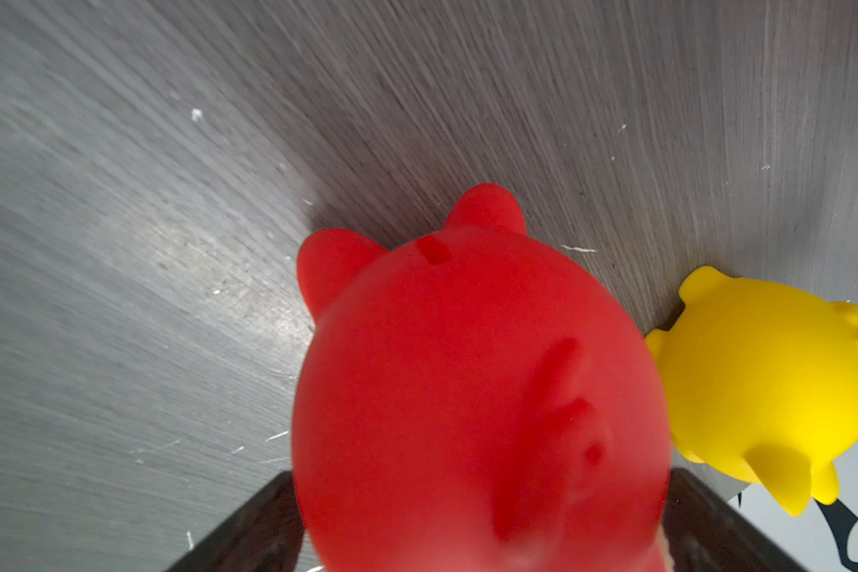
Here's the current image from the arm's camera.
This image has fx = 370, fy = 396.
Hey, is the yellow piggy bank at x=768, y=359 within 10 inches of your fingertips right now?
yes
Determine whether the red pig is within 0.7 inches of the end-effector fingertips.
no
